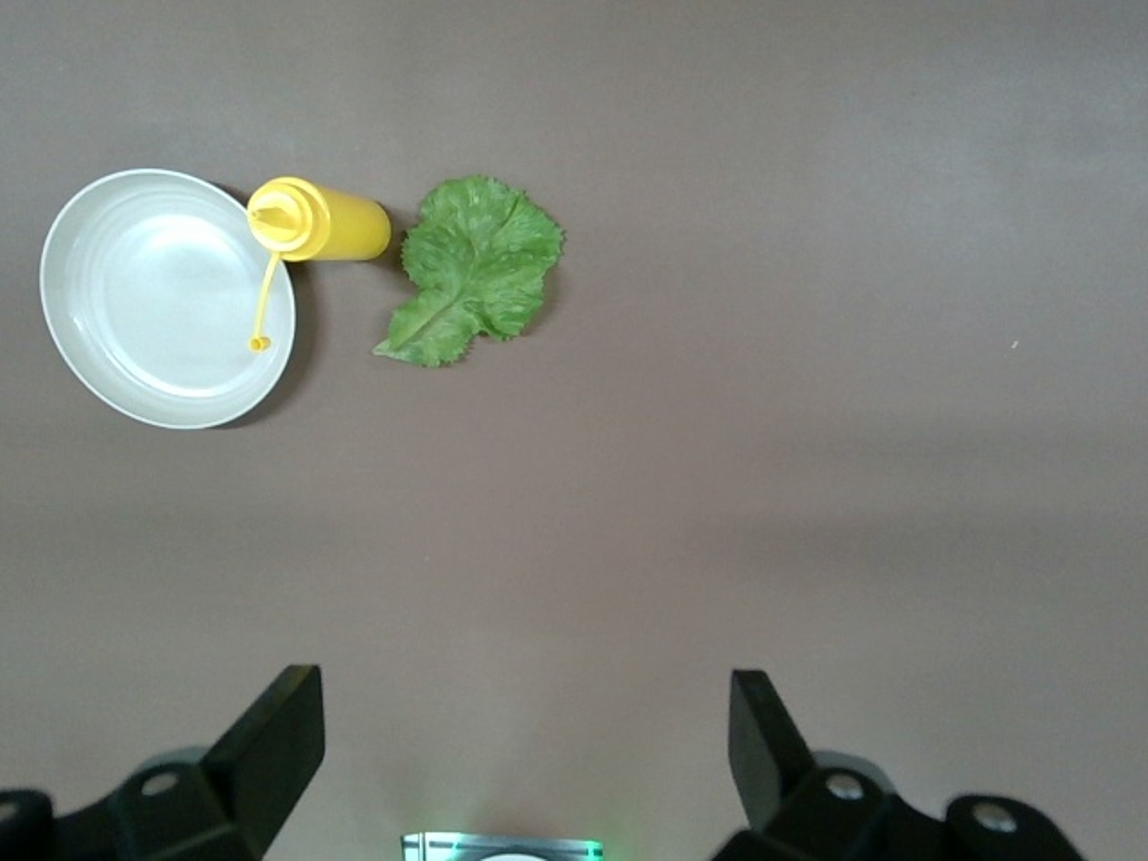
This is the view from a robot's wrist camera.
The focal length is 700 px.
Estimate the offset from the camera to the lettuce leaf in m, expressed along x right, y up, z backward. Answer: -0.075, 0.138, -0.527
